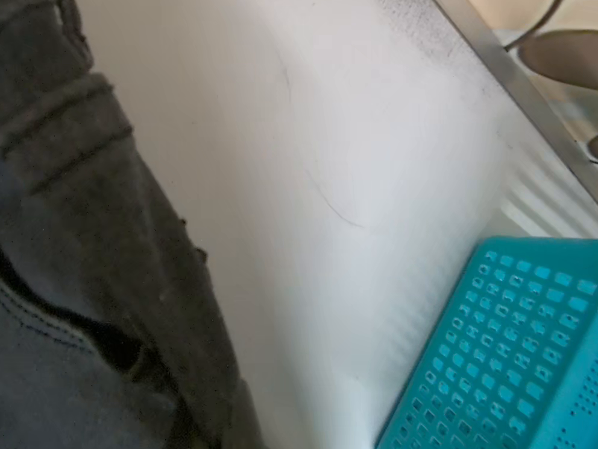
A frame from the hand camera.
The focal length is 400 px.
1. Figure out whether pixel (536,189) or the desk located at (264,63) is nearer the camera.
The desk located at (264,63).
2. distance camera pixel (328,292)
Roughly is fine.
294mm.
3. I want to know how far pixel (261,11) is from the camera. Roughly is fine.
217mm.
4. quick check: pixel (382,128) or pixel (419,376) closer to cam?
Pixel (382,128).
5. What is the distance between pixel (357,296) and the desk located at (264,63), measured point to point? Roughly is fine.
166mm.
6. Work out how far pixel (544,262) is from the camera's viewpoint. Roughly is fine.
303mm.
7. Distance of pixel (357,296) from camera < 100mm?
No.
8. Estimate, in the real 3D scene, the distance from pixel (328,292) to pixel (261,11). Roughly is fine.
176mm.
